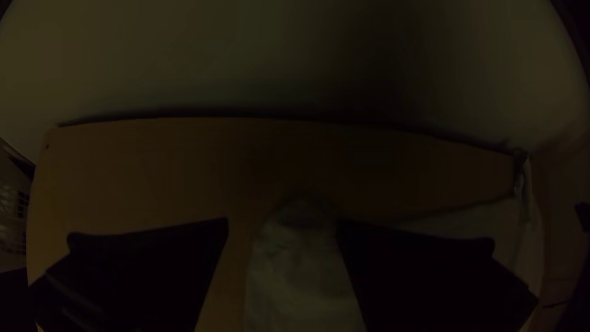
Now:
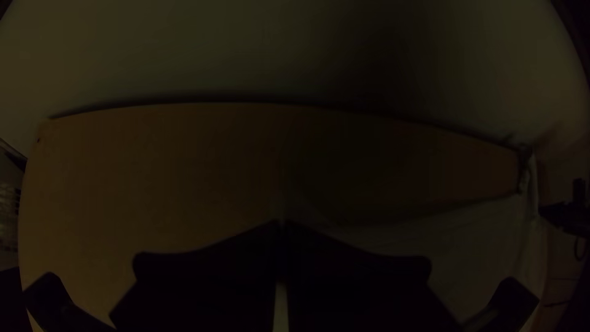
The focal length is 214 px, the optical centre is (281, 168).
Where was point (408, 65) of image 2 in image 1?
[396, 81]
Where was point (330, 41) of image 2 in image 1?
[323, 62]
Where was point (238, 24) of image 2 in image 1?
[240, 48]
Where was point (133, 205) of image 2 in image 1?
[144, 211]
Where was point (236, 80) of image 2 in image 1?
[238, 97]
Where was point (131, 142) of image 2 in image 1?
[142, 153]
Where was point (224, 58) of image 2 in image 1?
[227, 78]
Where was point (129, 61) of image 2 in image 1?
[139, 78]
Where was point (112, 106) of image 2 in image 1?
[121, 117]
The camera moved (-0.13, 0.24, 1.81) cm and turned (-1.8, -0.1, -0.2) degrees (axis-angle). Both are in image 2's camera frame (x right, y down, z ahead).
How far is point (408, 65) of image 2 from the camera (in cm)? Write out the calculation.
In image 1: (396, 81)
Lens distortion: too large to triangulate
Depth ≈ 13.5 cm
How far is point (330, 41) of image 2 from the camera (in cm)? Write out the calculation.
In image 1: (323, 62)
Lens distortion: too large to triangulate
Depth ≈ 12.3 cm
